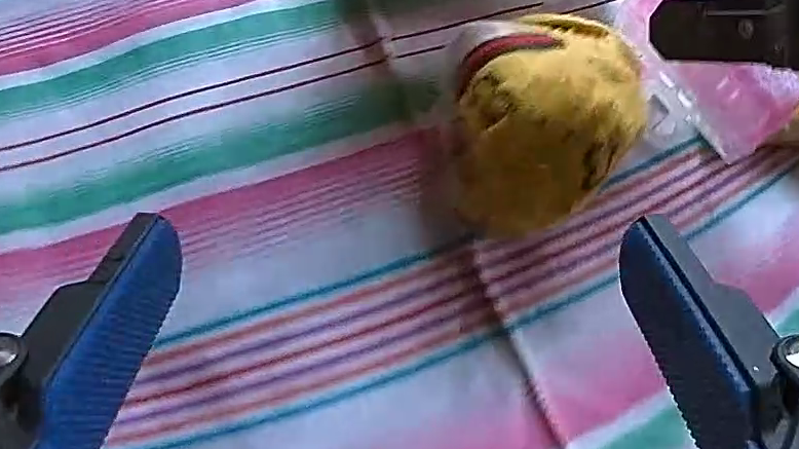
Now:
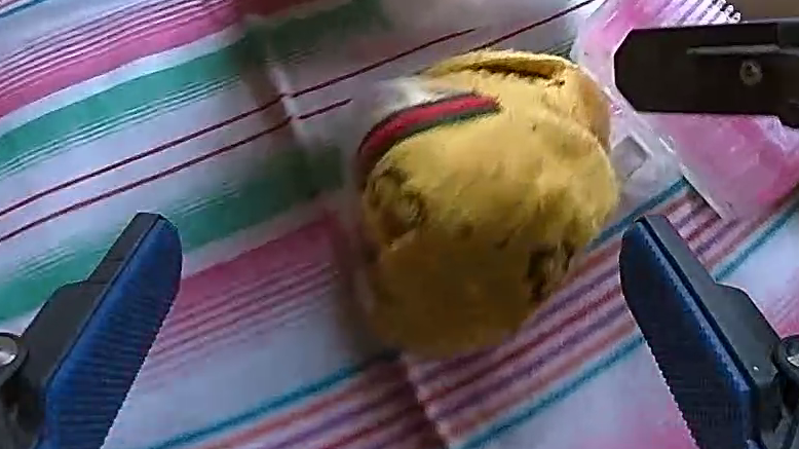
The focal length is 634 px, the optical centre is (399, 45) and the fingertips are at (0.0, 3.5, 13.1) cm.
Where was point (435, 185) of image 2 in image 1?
[521, 87]
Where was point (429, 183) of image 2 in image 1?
[517, 86]
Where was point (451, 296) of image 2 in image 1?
[525, 176]
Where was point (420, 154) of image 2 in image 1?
[509, 65]
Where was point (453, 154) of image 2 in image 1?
[533, 68]
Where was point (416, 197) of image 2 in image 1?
[507, 95]
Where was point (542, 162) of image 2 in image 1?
[596, 81]
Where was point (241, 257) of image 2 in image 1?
[341, 159]
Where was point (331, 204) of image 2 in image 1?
[421, 124]
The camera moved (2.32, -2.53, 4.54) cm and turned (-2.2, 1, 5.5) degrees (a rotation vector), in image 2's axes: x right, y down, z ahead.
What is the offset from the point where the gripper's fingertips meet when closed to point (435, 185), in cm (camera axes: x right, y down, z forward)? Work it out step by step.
Match in image 1: (521, 87)
Lens distortion: small
With the camera's turn undone = (521, 87) rotated by (2.2, -1, -5.5) degrees = (512, 51)
Parallax in y = 51 − 185 = -134 px
Pixels from centre = 51 − 45 = 6 px
Depth = (focal length × move down − pixels from centre × move ahead) ÷ parallax = (634 × (-2.53) − 6 × 4.54) ÷ (-134) = (-1604.02 − 27.24) ÷ (-134) = -1631.26 ÷ (-134) = 12.2 cm
Right of the camera = (x − centre x) × depth ÷ focal length = (435 − 399) × 12.2 ÷ 634 = 0.7 cm
Down from the camera = (y − centre y) × depth ÷ focal length = (185 − 45) × 12.2 ÷ 634 = 2.7 cm
From the fingertips = (right, down, depth) − fingertips = (0.7, 2.7, 12.2) − (0.0, 3.5, 13.1) = (0.7, -0.8, -0.9) cm
Would closing now pinch that exact spot? yes
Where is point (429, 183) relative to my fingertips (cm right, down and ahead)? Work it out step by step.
Match in image 1: (517, 86)
Lens distortion: small
With the camera's turn undone = (517, 86) rotated by (2.2, -1, -5.5) degrees = (508, 51)
Parallax in y = 51 − 183 = -132 px
Pixels from centre = 51 − 45 = 6 px
Depth = (focal length × move down − pixels from centre × move ahead) ÷ parallax = (634 × (-2.53) − 6 × 4.54) ÷ (-132) = (-1604.02 − 27.24) ÷ (-132) = -1631.26 ÷ (-132) = 12.4 cm
Right of the camera = (x − centre x) × depth ÷ focal length = (429 − 399) × 12.4 ÷ 634 = 0.6 cm
Down from the camera = (y − centre y) × depth ÷ focal length = (183 − 45) × 12.4 ÷ 634 = 2.7 cm
From the fingertips = (right, down, depth) − fingertips = (0.6, 2.7, 12.4) − (0.0, 3.5, 13.1) = (0.6, -0.8, -0.7) cm
Would closing now pinch that exact spot? yes
